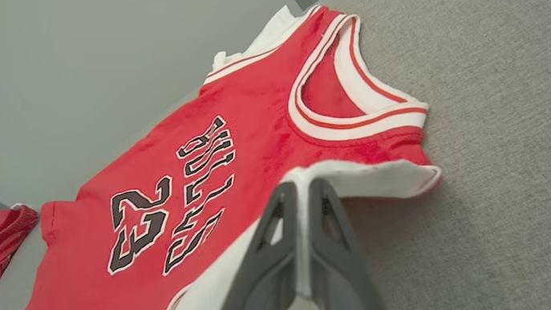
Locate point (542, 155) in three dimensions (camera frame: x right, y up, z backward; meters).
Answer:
(0.125, 0.000, -0.179)

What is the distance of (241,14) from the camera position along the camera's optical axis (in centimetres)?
77.5

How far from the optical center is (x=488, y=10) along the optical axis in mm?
253

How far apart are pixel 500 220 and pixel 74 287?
1.167ft

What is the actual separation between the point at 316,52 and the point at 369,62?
0.06m

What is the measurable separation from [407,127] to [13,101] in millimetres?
937

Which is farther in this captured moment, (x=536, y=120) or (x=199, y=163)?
(x=199, y=163)

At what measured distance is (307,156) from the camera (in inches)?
10.33

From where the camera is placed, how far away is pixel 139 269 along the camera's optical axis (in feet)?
1.03

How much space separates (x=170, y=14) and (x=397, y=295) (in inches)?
28.43

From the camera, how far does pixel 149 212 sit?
36.0cm

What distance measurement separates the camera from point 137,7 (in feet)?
2.49

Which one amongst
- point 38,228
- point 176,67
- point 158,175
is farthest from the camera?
point 176,67

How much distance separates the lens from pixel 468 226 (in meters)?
0.18

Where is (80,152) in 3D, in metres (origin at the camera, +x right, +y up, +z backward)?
(-0.482, 0.004, -0.989)

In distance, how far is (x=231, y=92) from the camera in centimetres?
40.0

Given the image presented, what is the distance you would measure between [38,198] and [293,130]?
1.05m

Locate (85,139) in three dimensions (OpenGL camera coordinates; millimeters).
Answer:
(-457, 37, -962)

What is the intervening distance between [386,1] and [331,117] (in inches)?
5.41

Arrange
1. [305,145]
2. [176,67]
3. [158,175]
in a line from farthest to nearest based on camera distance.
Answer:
1. [176,67]
2. [158,175]
3. [305,145]

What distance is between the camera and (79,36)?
79.2 centimetres
